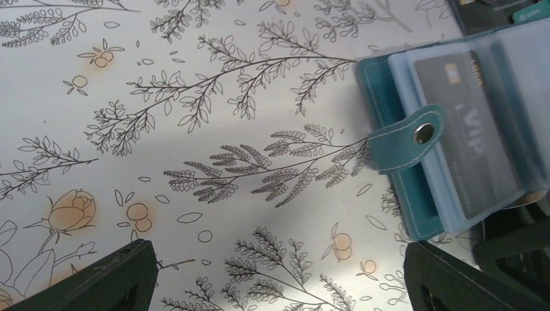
At what distance from the camera does the point at column 37, row 15 appear? I need it in inches. Leave out the unit.
Answer: 4.9
Distance, the point at column 208, row 65 to the point at column 85, row 84? I need it in inches. Leave out the unit.
Answer: 2.2
Need depth of the point at column 208, row 65 from the camera. I need it in inches. Leave out the unit.
Answer: 5.5
Let me check the distance from the point at column 113, row 274 to the point at column 524, row 240. I need it in inches. Leave out the unit.
Answer: 6.7
Depth-wise, how much farther is the point at column 85, row 84 than the point at column 113, row 274? I need it in inches. Leave out the unit.
Answer: 2.1
how far away is the point at column 89, row 107 from the camera in this shot
I need it in inches. Leave out the unit.
Answer: 4.9
